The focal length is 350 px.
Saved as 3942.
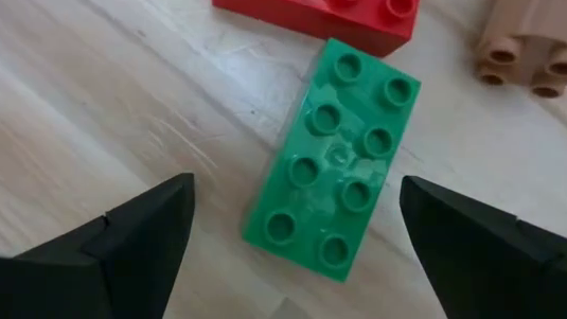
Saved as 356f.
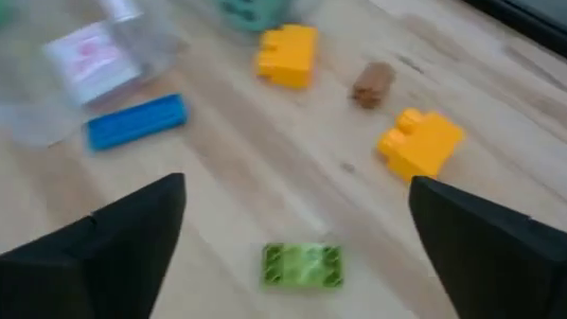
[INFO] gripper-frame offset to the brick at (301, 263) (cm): right 2, down 14, forward 12
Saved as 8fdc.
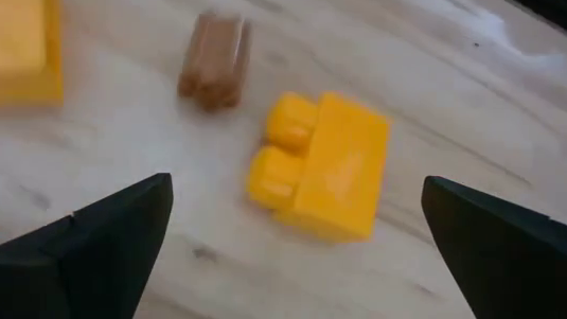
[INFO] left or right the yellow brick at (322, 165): right
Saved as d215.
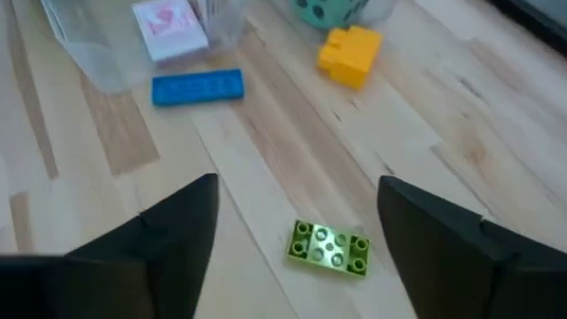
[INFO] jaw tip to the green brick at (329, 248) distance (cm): 19
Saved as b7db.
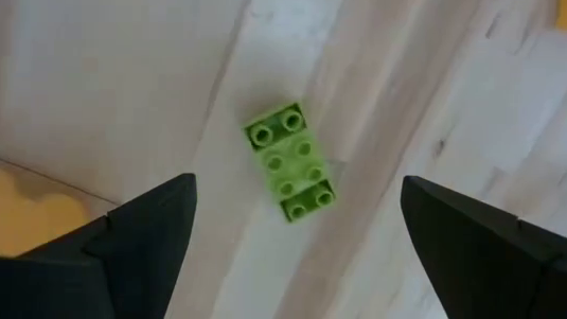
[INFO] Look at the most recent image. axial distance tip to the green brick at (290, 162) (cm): 6
